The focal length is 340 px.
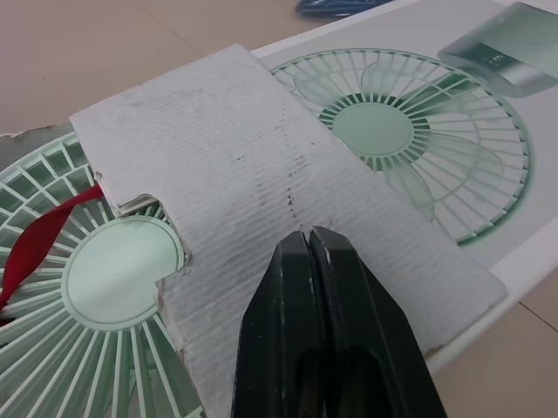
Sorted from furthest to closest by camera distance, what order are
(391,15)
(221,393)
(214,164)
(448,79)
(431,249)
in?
(391,15), (448,79), (214,164), (431,249), (221,393)

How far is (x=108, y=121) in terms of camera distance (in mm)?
135

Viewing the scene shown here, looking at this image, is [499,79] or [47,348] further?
[499,79]

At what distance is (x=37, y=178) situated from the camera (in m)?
0.132

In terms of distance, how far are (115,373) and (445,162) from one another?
125 millimetres

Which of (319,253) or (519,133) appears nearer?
(319,253)

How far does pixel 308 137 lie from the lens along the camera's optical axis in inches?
5.17

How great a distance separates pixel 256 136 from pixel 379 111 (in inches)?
2.03

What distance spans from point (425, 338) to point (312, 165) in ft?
0.216

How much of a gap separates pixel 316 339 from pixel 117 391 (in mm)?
63

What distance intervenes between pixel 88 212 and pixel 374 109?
0.117 meters

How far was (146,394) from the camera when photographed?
3.60 inches

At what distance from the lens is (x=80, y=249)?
0.113 m

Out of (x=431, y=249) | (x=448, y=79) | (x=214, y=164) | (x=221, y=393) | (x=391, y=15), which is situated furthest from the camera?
(x=391, y=15)

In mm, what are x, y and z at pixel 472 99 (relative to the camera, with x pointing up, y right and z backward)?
(45, 80, -141)

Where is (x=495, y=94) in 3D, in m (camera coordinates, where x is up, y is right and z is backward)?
(0.048, 0.090, -0.142)

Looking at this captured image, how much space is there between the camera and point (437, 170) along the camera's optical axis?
4.78 inches

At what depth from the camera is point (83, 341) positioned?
0.096 meters

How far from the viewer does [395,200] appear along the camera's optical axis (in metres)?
0.114

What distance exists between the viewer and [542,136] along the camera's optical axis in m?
0.128

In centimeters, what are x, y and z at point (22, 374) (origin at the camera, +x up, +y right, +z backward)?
(-4.5, -7.0, -9.2)

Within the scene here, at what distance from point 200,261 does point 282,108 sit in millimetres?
72
